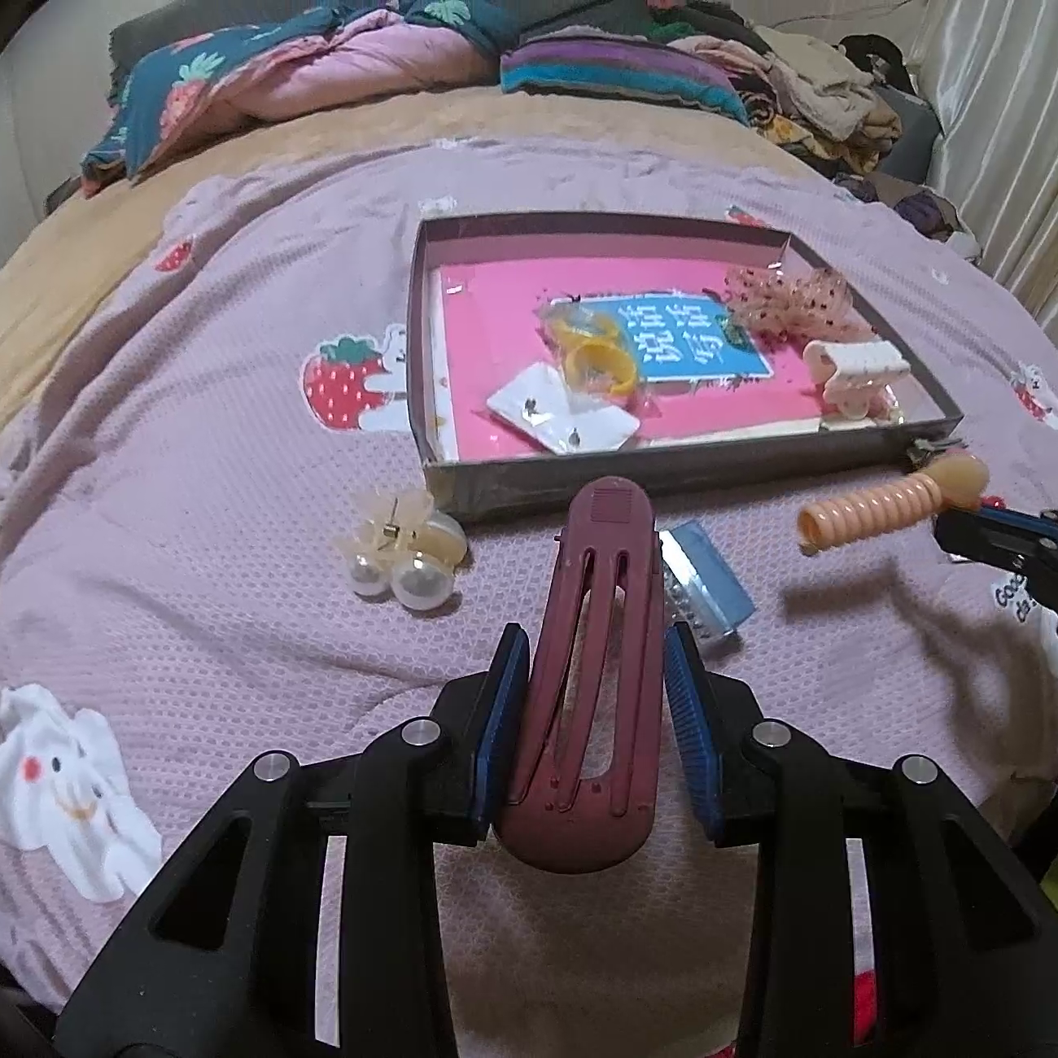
Taking x to grow rightward, would the offset dx = x_object - x_centre for the bed cover at (229, 652) be negative or positive?
A. negative
B. positive
A.
Measured horizontally, which side edge of the photo is a shorter distance from the bed cover at (229, 652): right or left?
A. left
B. right
A.
